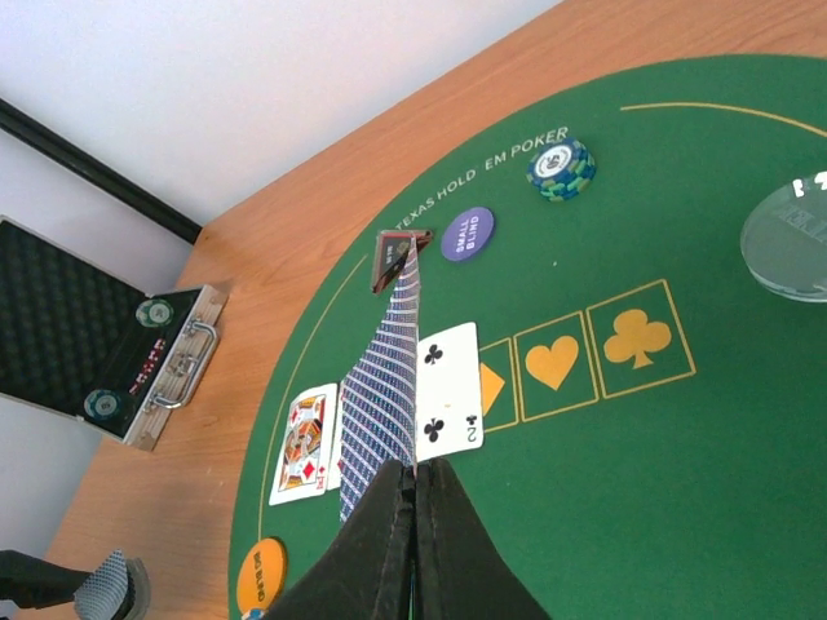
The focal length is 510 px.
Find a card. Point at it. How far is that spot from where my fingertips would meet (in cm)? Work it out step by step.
Where the fingertips would meet: pixel (420, 479), depth ~ 9.6 cm
Card: pixel (303, 464), depth ~ 36.8 cm
Forward = object depth - fingertip depth = 36.8 - 9.6 = 27.2 cm
Right of the fingertips ~ -8.2 cm
Down from the fingertips ~ 8.2 cm
Distance = sqrt(forward**2 + right**2 + down**2) = sqrt(27.2**2 + (-8.2)**2 + 8.2**2) = 29.6 cm
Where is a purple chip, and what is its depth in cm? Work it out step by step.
Position in the image: (469, 231)
Opposite edges: (445, 256), (490, 211)
Apparent size = sqrt((490 - 445)**2 + (256 - 211)**2) = 64 px
Actual size ~ 4.6 cm
Distance = focal length * actual size / apparent size = 510 * 4.6 / 64 = 36.7 cm
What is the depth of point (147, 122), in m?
0.716
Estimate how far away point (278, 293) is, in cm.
55.1
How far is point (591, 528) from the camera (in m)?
0.221
